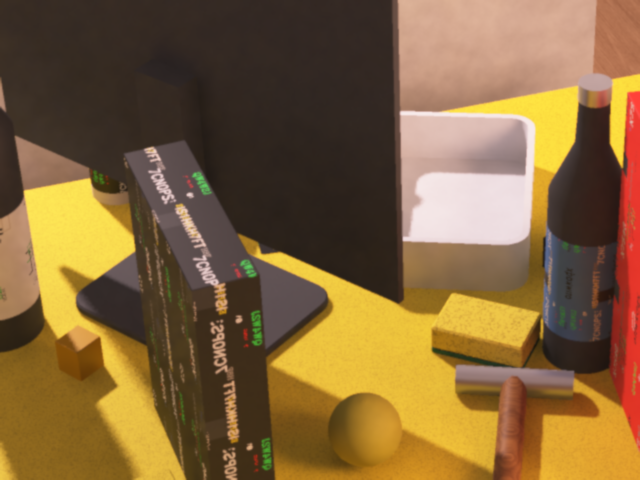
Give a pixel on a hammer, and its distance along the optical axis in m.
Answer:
(512,405), 1.706 m

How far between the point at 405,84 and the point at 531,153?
0.41m

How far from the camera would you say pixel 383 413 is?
1.65 m

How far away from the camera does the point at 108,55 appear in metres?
1.78

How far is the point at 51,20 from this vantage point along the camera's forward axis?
1811 millimetres

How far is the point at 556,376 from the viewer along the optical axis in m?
1.74

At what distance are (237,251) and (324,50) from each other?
0.709ft

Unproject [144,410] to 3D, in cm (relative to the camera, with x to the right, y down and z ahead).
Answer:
(-16.6, 16.1, 176.1)

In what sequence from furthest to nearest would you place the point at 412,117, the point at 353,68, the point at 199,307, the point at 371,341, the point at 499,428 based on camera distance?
the point at 412,117 → the point at 371,341 → the point at 499,428 → the point at 353,68 → the point at 199,307

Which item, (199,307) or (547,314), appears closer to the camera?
(199,307)

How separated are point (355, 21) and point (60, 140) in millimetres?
468

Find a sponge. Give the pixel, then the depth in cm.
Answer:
(485, 332), 178.4 cm

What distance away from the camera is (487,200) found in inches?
79.27

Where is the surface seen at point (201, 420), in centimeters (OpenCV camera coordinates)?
(-9.7, 14.8, 152.7)

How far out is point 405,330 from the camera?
6.045 feet

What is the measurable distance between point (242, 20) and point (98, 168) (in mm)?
317

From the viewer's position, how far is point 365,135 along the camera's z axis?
63.26 inches

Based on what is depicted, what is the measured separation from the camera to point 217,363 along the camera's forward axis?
58.41 inches

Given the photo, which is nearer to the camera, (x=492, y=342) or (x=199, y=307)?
(x=199, y=307)
